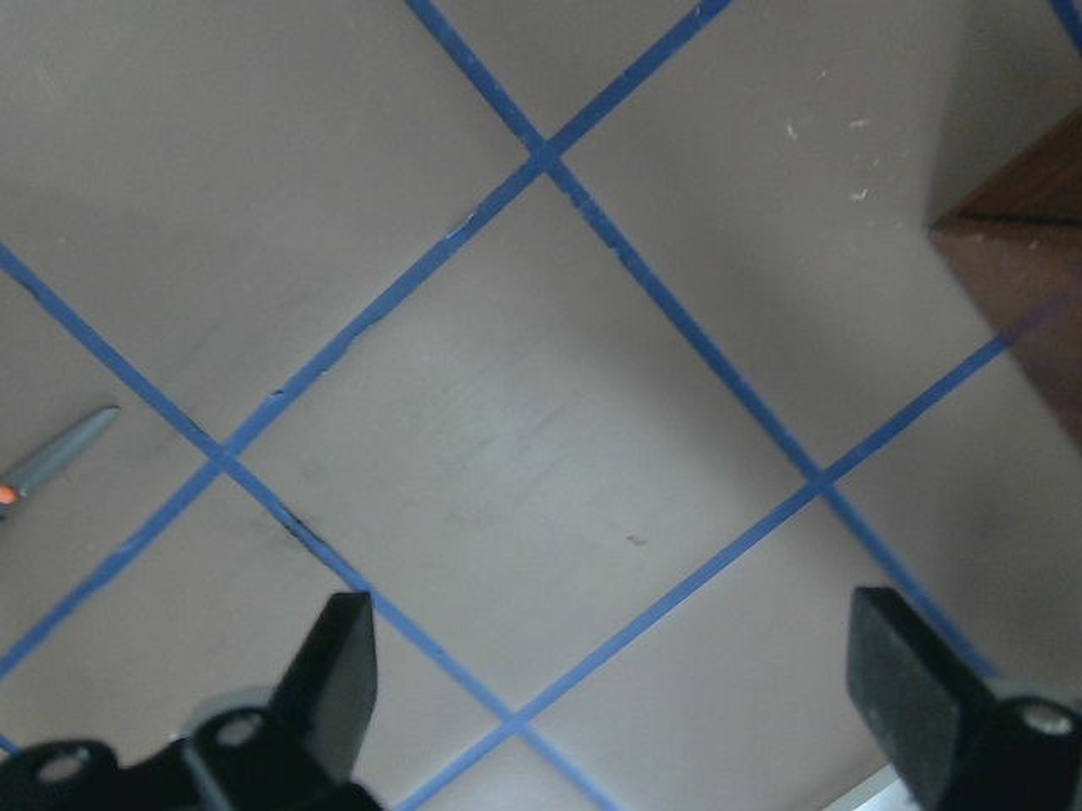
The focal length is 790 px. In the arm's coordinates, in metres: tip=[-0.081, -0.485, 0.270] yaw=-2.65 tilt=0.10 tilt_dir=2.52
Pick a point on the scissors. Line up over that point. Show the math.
Scissors: at (21, 480)
Going straight down, the gripper lands at: (565, 326)
Offset right in the picture ≈ -0.306 m
Offset up in the picture ≈ -0.081 m
Picture right, in the arm's axes = (cos(yaw), sin(yaw)) = (cos(-2.65), sin(-2.65)) = (-0.882, -0.472)
Picture up, in the arm's axes = (-sin(yaw), cos(yaw)) = (0.472, -0.882)
Move = offset right × picture right + offset up × picture up = -0.306 × (-0.882, -0.472) + (-0.081) × (0.472, -0.882) = (0.232, 0.216) m
Target = tip + move = (-0.081, -0.485) + (0.232, 0.216) = (0.151, -0.269) m
Distance to move = √(0.232² + 0.216²) = 0.317 m
Lined up to begin with (within 0.02 m)? 0.317 ≥ 0.02, so no
